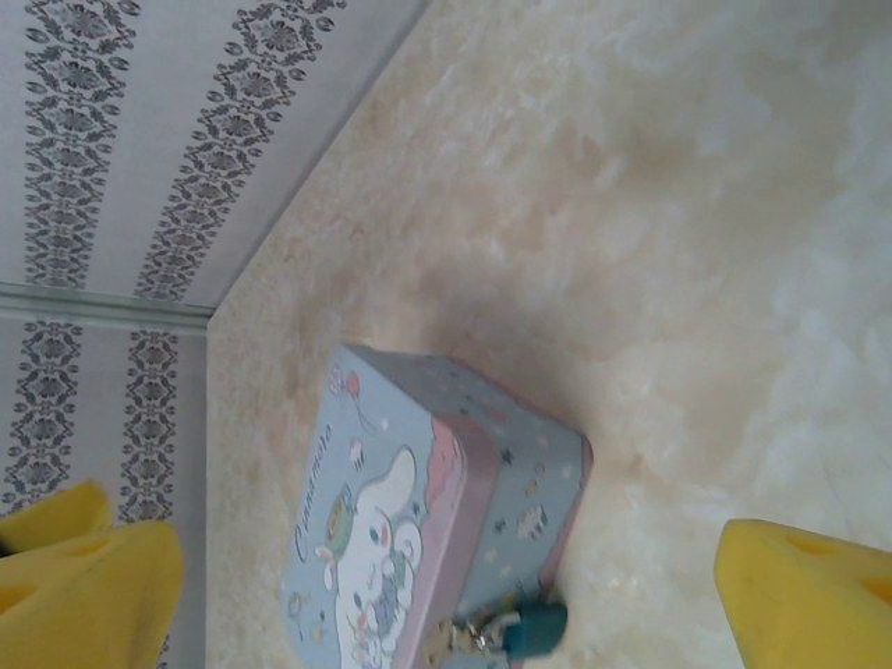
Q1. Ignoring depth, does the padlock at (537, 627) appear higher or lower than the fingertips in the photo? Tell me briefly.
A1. The padlock at (537, 627) is lower in the photo.

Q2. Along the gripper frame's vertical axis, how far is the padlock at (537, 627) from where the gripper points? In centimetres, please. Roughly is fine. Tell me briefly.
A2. Shift 14 cm down.

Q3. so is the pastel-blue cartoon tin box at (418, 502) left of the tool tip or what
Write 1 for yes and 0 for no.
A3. 1

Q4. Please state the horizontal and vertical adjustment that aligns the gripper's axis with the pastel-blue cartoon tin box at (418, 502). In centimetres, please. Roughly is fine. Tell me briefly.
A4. Move 1 cm to the left and 8 cm down.

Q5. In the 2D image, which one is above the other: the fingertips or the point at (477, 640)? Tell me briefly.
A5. The fingertips appear above the point at (477, 640) in the 2D image.

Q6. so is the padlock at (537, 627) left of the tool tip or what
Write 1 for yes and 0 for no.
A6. 0

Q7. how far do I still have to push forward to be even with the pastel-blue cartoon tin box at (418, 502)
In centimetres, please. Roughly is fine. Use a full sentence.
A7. To be level with the pastel-blue cartoon tin box at (418, 502), the gripper must still advance 10 cm.

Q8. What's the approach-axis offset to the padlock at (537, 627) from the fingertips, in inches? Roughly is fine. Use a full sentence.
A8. Projected onto the approach axis, the distance from the fingertips to the padlock at (537, 627) comes to 4 in.

